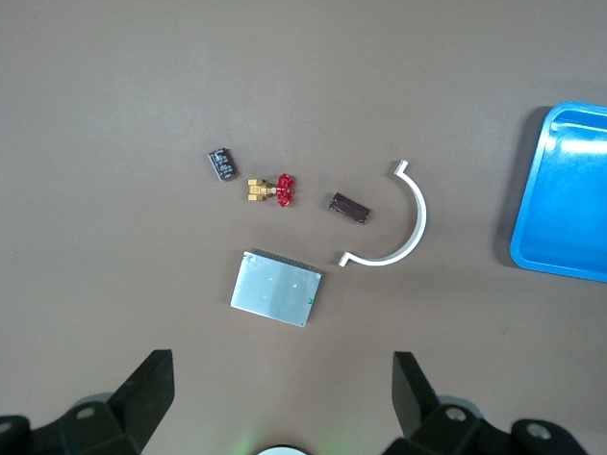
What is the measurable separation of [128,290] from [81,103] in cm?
32.3

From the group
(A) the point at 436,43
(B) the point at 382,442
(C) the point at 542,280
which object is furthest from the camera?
(B) the point at 382,442

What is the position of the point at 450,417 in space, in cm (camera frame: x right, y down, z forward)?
(4.1, 5.3, 10.1)

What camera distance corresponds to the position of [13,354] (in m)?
0.689

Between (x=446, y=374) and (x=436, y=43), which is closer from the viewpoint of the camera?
(x=436, y=43)

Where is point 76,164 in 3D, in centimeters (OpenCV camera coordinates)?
(-38.2, -10.5, 62.7)

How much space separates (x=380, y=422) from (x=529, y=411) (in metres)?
0.274

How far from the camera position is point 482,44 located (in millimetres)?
575

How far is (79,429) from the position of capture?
98 millimetres

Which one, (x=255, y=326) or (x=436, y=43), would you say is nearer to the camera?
(x=436, y=43)

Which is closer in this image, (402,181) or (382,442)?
(402,181)

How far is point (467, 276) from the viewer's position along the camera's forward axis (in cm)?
63.6

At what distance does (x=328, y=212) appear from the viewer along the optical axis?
2.056 ft

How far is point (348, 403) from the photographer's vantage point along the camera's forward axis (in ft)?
2.238

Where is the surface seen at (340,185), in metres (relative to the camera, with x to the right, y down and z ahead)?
(0.061, -0.070, 0.618)

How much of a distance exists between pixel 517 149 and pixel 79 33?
72.5 cm

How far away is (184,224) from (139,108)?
0.203m

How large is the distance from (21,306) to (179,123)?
0.444 meters

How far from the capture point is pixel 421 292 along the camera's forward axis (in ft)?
2.111

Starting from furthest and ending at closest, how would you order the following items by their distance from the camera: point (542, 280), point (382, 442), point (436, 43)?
point (382, 442) > point (542, 280) > point (436, 43)

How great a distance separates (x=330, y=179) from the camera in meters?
0.617

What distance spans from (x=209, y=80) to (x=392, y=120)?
0.989ft

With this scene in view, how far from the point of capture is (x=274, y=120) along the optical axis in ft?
1.985
